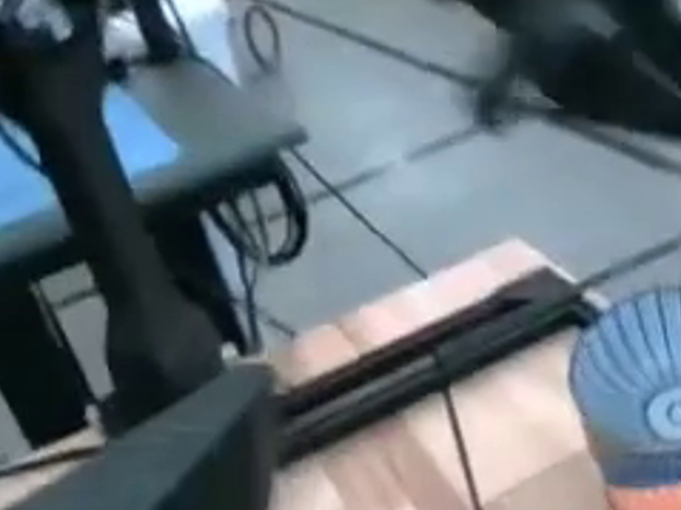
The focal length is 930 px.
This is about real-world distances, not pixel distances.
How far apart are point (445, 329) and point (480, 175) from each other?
204.6 cm

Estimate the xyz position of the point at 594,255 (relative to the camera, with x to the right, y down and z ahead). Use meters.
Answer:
(0.648, 0.001, 2.335)

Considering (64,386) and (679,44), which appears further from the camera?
(64,386)

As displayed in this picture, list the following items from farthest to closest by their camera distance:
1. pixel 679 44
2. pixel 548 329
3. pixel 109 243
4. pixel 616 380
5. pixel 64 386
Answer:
pixel 64 386, pixel 548 329, pixel 109 243, pixel 616 380, pixel 679 44

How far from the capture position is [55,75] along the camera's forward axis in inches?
23.86

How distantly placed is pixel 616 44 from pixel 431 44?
3664 millimetres

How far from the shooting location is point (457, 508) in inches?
28.25

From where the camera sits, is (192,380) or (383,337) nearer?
(192,380)

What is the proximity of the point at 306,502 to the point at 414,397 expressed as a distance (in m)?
0.143

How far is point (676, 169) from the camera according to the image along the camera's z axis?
8.601 feet

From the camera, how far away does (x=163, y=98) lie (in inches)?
54.29

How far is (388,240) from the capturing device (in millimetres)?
2653

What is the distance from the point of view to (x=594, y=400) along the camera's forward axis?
1.793 ft

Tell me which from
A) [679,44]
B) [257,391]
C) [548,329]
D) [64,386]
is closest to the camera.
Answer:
[257,391]

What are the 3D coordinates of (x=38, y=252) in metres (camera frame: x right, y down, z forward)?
(-0.332, -0.003, 1.051)

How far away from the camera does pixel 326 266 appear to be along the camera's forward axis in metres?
2.603

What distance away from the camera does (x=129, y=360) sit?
0.718 m

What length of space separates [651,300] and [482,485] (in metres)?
0.230

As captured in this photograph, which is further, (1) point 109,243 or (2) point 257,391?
(1) point 109,243

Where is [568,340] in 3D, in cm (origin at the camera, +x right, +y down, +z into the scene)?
(21.7, 8.1, 87.2)

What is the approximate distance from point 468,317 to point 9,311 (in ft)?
1.691

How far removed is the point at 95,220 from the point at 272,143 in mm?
514

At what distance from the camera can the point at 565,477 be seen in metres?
0.664
